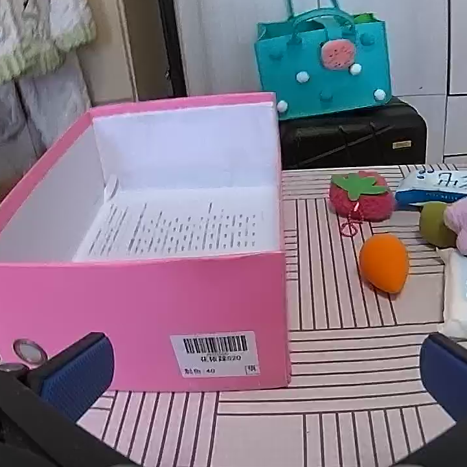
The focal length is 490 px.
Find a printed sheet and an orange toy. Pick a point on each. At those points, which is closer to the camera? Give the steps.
Printed sheet: at (173, 231), depth ≈ 45.0 cm
Orange toy: at (384, 263), depth ≈ 34.9 cm
Comparison: 34.9 < 45.0
Closer: orange toy
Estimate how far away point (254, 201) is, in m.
0.479
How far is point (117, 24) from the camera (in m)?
1.155
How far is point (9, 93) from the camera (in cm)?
117.9
